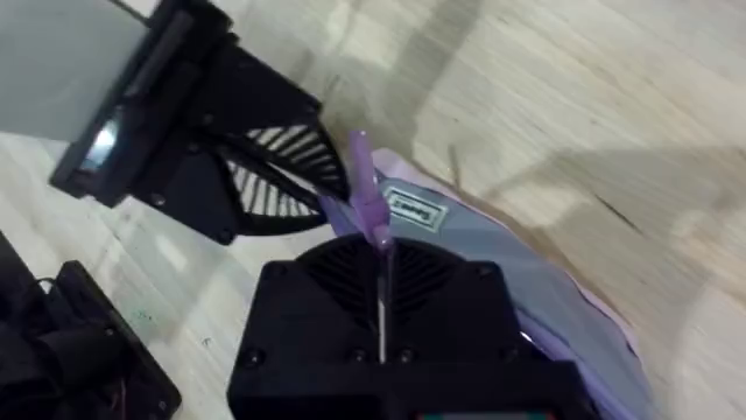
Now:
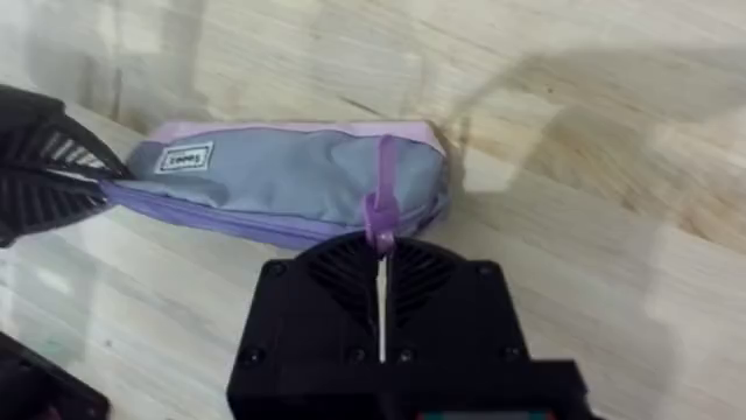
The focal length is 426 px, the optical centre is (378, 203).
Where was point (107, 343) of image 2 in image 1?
[205, 341]
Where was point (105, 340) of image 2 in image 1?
[204, 336]
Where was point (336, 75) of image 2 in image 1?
[599, 169]
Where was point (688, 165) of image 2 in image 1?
out of view
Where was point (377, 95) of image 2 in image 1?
[643, 208]
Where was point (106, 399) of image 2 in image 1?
[180, 396]
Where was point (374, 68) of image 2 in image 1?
[653, 179]
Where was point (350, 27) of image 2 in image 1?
[640, 125]
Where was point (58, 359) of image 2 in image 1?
[143, 335]
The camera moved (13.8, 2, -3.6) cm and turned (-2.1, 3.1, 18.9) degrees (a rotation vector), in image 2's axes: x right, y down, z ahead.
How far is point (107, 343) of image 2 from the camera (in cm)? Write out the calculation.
Same point in image 1: (205, 341)
Lens distortion: small
Corrected for the turn = (205, 341) rotated by (2.1, -3.1, -18.9) degrees = (233, 379)
Disparity in x = 233 - 107 = 126 px
Pixels from centre = 233 - 378 = -145 px
Depth = (focal length * move right - pixels from centre * move ahead) / disparity = (426 * 13.8 - (-145) * (-3.6)) / 126 = (5878.8 - 522) / 126 = 5356.8 / 126 = 42.5 cm
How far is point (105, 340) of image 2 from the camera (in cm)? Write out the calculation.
Same point in image 1: (204, 336)
Lens distortion: small
Corrected for the turn = (204, 336) rotated by (2.1, -3.1, -18.9) degrees = (230, 375)
Disparity in x = 230 - 105 = 125 px
Pixels from centre = 230 - 378 = -148 px
Depth = (focal length * move right - pixels from centre * move ahead) / disparity = (426 * 13.8 - (-148) * (-3.6)) / 125 = (5878.8 - 532.8) / 125 = 5346 / 125 = 42.8 cm
